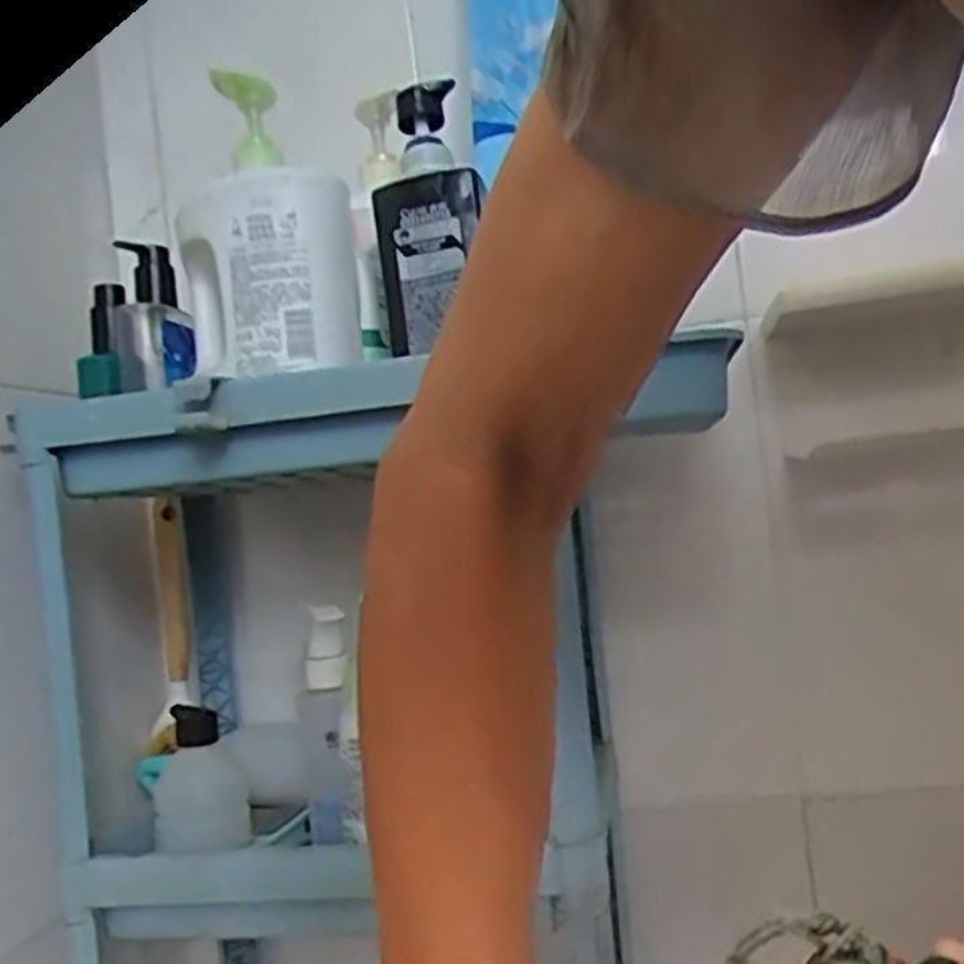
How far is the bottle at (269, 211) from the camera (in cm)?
63.8
